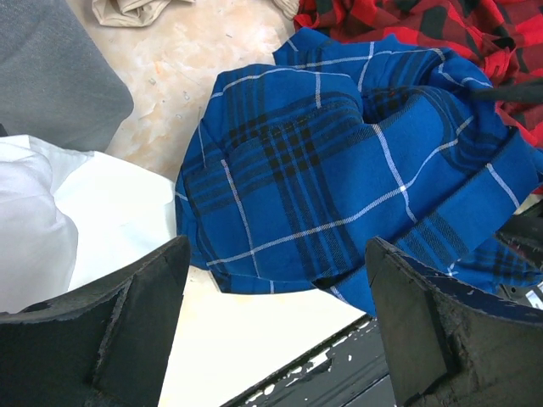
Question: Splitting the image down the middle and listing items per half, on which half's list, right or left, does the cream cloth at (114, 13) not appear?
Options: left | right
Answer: right

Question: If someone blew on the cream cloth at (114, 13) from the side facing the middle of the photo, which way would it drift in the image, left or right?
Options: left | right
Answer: left

